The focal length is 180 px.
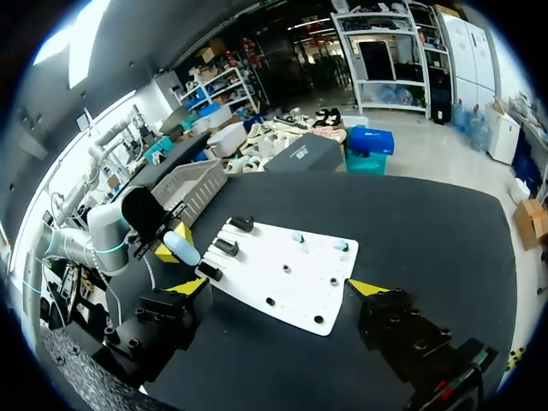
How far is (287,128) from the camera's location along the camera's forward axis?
1.087 m

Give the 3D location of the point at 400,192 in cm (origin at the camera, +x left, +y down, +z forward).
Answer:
(-25.4, -4.7, 31.0)

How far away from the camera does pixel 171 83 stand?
3406 mm

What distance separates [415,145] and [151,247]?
2.286 metres

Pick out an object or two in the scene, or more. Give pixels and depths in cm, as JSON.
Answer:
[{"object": "held case", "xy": [181, 248], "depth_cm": 19.2}, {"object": "board", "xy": [258, 266], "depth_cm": 31.0}]

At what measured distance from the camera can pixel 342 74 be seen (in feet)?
9.619

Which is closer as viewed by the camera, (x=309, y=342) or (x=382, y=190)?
(x=309, y=342)

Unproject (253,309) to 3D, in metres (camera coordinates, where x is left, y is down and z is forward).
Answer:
(0.041, 0.155, 0.265)

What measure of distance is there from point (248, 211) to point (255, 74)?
372.0cm

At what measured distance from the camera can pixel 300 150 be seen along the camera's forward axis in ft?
2.608

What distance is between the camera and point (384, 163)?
42.69 inches

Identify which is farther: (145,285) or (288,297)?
(145,285)

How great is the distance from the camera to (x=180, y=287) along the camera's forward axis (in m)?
0.080

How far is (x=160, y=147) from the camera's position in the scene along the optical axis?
5.522ft

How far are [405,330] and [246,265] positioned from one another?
299 mm

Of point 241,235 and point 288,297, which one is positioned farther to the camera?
point 241,235

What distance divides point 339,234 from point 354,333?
0.562 ft

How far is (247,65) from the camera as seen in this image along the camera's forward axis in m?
2.593
